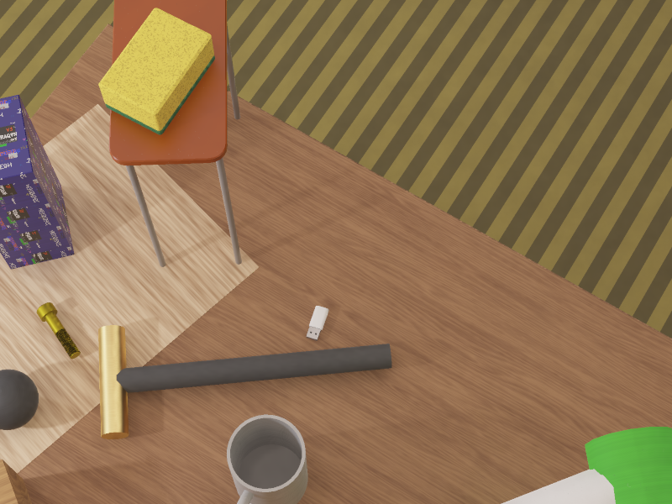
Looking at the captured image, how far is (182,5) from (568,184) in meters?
1.382

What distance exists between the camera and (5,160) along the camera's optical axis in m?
1.141

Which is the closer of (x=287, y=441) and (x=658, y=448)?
(x=658, y=448)

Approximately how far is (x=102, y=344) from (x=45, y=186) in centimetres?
16.8

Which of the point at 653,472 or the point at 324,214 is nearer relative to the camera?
the point at 653,472

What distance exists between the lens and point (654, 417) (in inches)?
49.21

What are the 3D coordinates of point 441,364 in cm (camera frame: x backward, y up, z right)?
(-127.1, -11.3, 10.6)

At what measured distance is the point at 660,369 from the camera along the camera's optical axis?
1269 mm

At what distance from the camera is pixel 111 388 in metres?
1.233

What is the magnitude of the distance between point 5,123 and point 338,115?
1.310 meters

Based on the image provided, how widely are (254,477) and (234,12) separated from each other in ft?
4.822

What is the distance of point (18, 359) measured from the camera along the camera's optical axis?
127.3 cm

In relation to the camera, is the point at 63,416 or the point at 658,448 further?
the point at 63,416

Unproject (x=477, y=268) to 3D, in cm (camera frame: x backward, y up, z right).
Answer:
(-131.1, -1.7, 14.7)

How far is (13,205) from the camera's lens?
118.4 cm

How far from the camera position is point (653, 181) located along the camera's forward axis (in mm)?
2366

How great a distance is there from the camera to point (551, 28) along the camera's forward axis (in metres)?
2.496

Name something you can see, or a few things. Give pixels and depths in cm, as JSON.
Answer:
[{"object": "hammer", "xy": [212, 372], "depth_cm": 124.1}, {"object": "sponge", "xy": [157, 70], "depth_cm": 103.8}]
